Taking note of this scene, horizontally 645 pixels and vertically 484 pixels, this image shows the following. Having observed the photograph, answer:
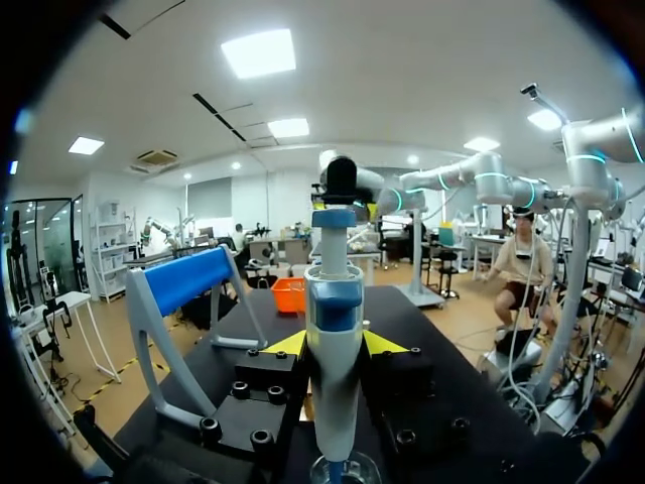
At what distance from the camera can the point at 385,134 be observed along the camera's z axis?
134.56 inches

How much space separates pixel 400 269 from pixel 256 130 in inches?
153.41

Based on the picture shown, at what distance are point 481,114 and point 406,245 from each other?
3610 millimetres

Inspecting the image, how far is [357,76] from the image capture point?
1.681 metres

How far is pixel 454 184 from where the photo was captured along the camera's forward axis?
0.692 m

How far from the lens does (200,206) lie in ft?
17.489

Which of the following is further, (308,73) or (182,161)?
(182,161)

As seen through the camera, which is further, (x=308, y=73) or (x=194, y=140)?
(x=194, y=140)

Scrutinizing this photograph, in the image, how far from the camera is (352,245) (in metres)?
2.194

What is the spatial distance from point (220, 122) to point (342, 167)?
9.867ft

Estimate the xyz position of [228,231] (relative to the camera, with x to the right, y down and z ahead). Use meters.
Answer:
(-2.874, -0.566, 5.435)

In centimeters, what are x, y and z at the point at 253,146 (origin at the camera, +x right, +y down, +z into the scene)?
(-152.3, -204.2, 360.1)

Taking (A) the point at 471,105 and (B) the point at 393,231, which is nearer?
(A) the point at 471,105

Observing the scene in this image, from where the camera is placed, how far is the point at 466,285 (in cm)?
303.4

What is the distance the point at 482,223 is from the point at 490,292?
2.625m

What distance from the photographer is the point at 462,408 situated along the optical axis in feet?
0.816

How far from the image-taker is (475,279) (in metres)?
3.282
